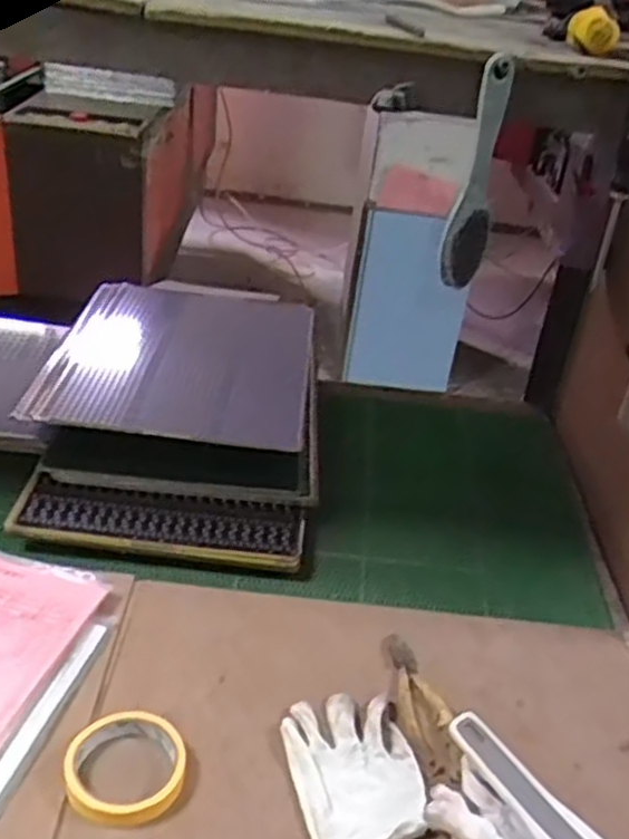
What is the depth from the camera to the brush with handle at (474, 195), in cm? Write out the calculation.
Edge pixels: (510, 56), (452, 288)
Actual size parallel to the image plane ≈ 18.3 cm
Apparent size = sqrt((510 - 452)^2 + (288 - 56)^2) = 239 px
Focal length ≈ 820 px
Depth = focal length * actual size / apparent size = 820 * 18.3 / 239 = 62.8 cm
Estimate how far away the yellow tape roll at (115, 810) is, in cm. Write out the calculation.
Edge pixels: (62, 768), (187, 768)
Actual size parallel to the image plane ≈ 10.2 cm
Apparent size = 187 - 62 = 125 px
Depth = focal length * actual size / apparent size = 820 * 10.2 / 125 = 66.9 cm
